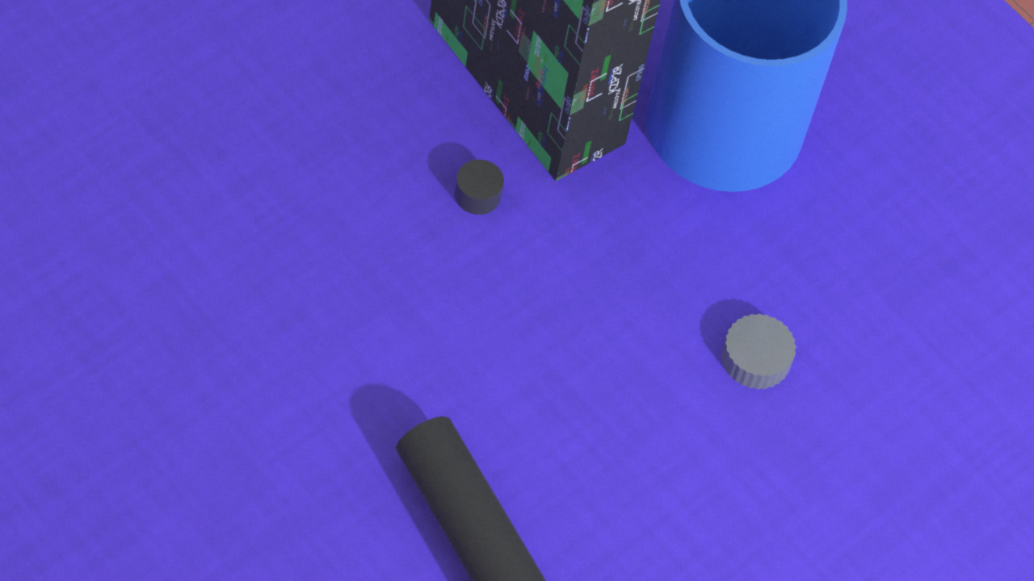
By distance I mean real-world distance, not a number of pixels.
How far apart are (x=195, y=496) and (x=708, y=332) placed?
22.3 centimetres

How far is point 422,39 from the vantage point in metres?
1.22

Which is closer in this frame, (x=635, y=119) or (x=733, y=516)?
(x=733, y=516)

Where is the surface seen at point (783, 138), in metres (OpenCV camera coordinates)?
(0.111, -0.063, 1.173)

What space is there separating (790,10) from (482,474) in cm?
24.5

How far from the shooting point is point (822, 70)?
3.755ft

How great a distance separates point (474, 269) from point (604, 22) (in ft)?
0.42

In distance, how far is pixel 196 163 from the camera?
46.46 inches

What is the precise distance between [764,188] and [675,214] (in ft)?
0.14

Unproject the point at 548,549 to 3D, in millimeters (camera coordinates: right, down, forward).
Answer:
(12, 102, 1107)

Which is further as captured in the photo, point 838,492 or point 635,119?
point 635,119

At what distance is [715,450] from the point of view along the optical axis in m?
1.14

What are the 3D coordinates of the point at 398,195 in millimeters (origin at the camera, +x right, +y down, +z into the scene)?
(-50, -40, 1182)

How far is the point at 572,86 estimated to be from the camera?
1.13 metres

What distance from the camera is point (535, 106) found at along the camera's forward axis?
117.3 cm

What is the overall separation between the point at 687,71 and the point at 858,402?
0.501 ft

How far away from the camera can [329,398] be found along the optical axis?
1131mm

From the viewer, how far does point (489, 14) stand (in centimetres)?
117.0

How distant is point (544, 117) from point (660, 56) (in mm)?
55

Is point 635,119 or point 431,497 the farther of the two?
point 635,119

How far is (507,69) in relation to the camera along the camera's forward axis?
46.47 inches
